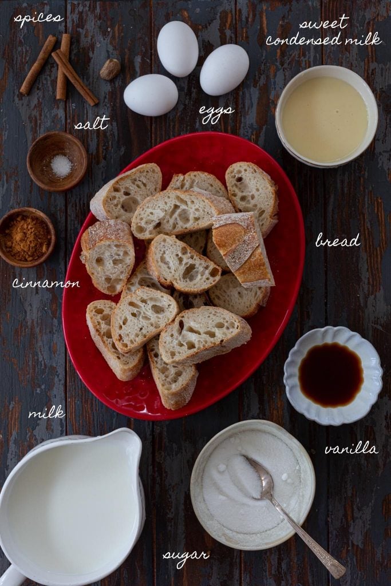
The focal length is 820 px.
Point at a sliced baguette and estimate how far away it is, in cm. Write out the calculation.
Pixel: (176, 213)
Endpoints: (131, 222), (229, 203)
Span in pixels = sqrt((229 - 131)**2 + (222 - 203)**2) = 100 px
Real span ~ 10.7 cm
Depth = focal length * real span / span in pixels = 820 * 10.7 / 100 = 87.7 cm
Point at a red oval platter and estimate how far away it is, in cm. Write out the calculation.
Pixel: (261, 324)
Endpoints: (123, 413), (268, 155)
Span in pixels = sqrt((268 - 123)**2 + (413 - 155)**2) = 296 px
Real span ~ 32.7 cm
Depth = focal length * real span / span in pixels = 820 * 32.7 / 296 = 90.6 cm
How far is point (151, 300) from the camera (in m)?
0.88
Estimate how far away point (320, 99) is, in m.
0.90
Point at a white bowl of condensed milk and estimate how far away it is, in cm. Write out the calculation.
Pixel: (326, 117)
Endpoints: (292, 154), (361, 78)
Span in pixels = sqrt((361 - 292)**2 + (154 - 78)**2) = 103 px
Real span ~ 11.3 cm
Depth = focal length * real span / span in pixels = 820 * 11.3 / 103 = 90.0 cm
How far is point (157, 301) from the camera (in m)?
0.88
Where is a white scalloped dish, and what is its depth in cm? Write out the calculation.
Pixel: (366, 387)
Endpoints: (327, 325), (342, 423)
Span in pixels = sqrt((342 - 327)**2 + (423 - 325)**2) = 99 px
Real span ~ 10.9 cm
Depth = focal length * real span / span in pixels = 820 * 10.9 / 99 = 90.3 cm
